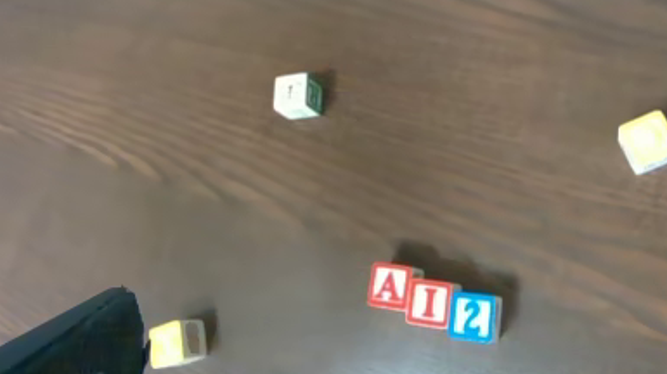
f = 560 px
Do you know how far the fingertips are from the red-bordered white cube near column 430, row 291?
Distance is 302 millimeters.
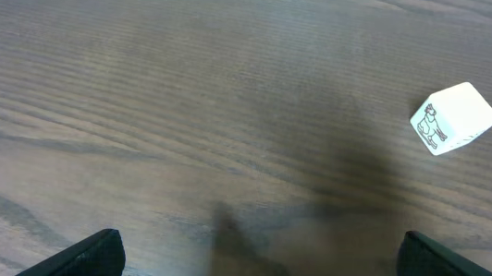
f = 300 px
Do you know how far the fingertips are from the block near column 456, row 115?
Distance is 148 millimeters.
